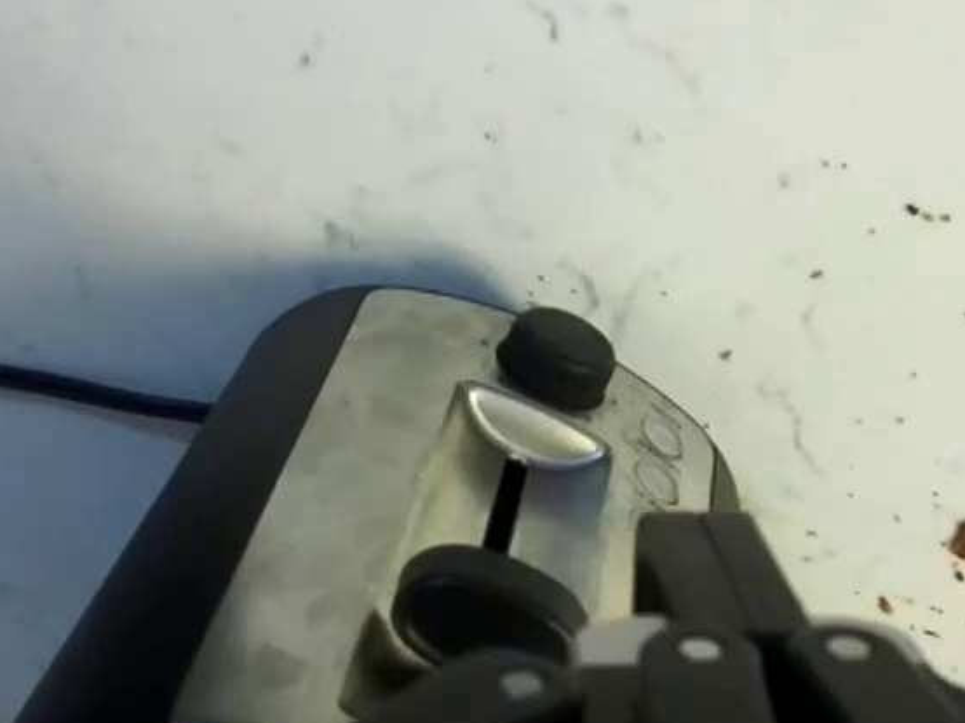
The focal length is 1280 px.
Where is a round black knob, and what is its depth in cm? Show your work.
Location: (560, 359)
Endpoints: (506, 338), (610, 379)
Size in the image = √((610 - 506)² + (379 - 338)²) = 112 px
Physical size ≈ 2.7 cm
Distance from the camera = focal length · physical size / size in the image = 1280 · 2.7 / 112 = 30.9 cm
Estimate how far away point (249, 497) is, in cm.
26.0
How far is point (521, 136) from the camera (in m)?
0.326
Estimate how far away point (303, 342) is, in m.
0.317
